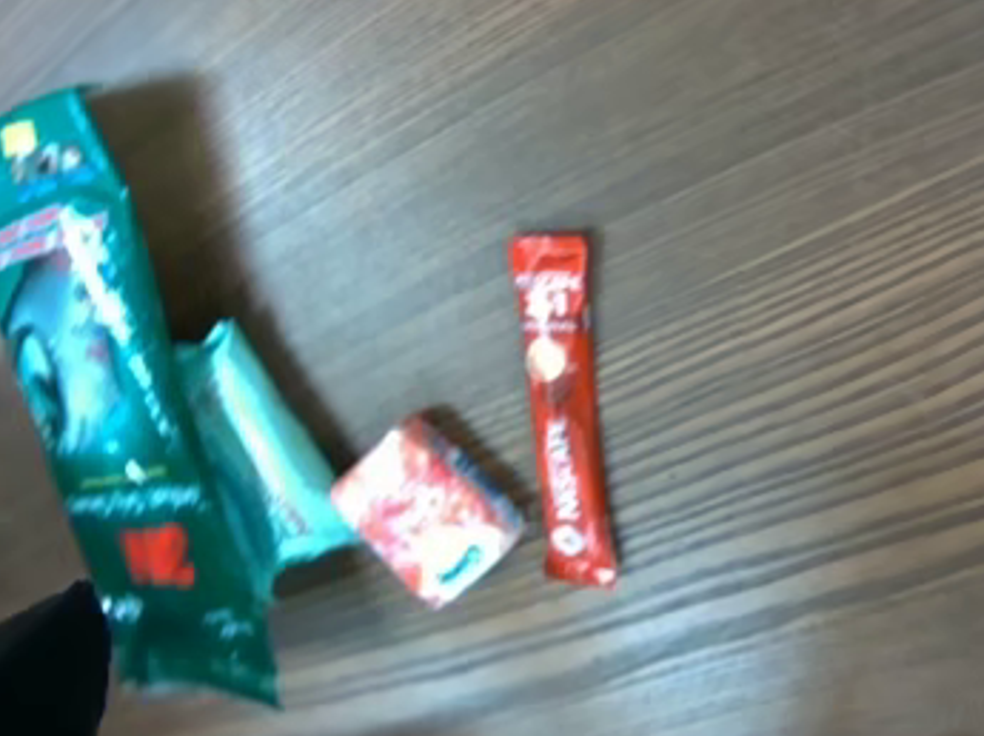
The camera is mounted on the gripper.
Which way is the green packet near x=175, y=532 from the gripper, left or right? left
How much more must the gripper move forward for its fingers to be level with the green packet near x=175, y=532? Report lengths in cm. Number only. 27.4
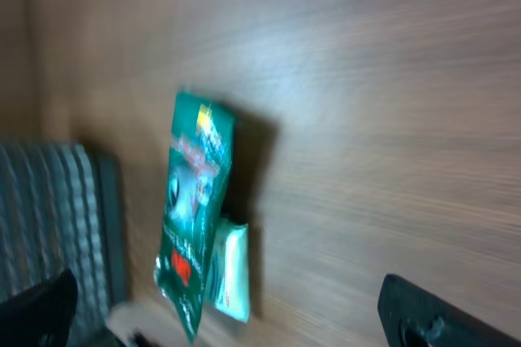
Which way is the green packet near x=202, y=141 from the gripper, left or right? left
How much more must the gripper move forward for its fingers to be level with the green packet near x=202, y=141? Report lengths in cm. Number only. 24.4
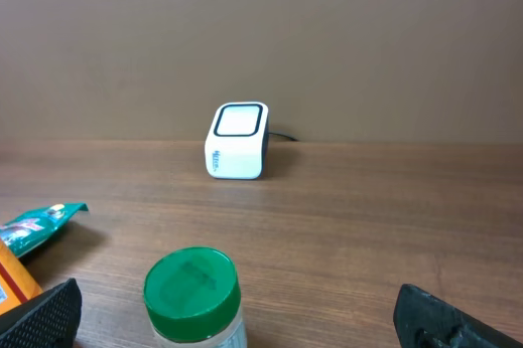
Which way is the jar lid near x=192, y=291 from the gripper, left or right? left
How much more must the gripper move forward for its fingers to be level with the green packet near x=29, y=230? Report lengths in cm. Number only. 24.0
